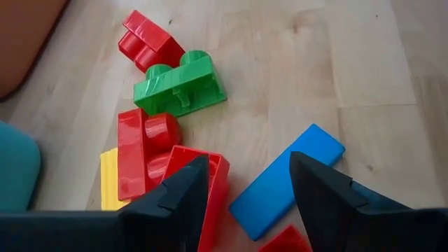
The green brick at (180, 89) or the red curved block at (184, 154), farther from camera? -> The green brick
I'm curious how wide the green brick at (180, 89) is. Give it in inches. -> 1.6 in
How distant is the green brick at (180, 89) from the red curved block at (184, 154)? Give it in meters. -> 0.055 m
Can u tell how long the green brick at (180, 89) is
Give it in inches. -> 2.5 in
